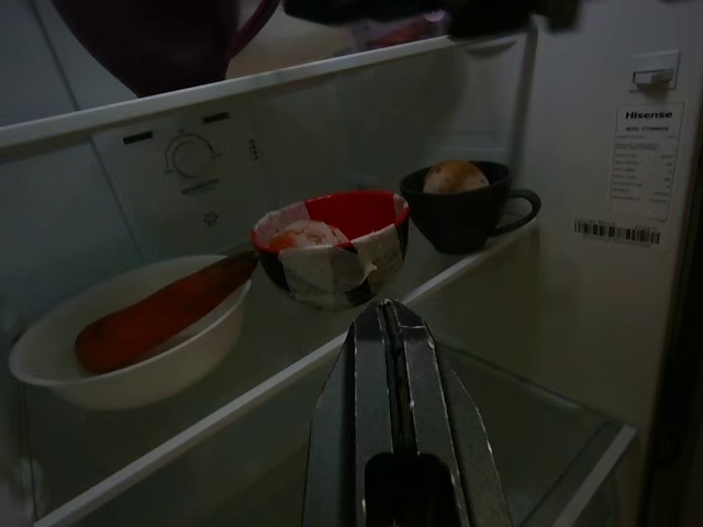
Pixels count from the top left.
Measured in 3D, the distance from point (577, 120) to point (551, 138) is 2.7 centimeters.
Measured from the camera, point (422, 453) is 6.5 centimeters away.
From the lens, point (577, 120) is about 37.6 centimeters away.
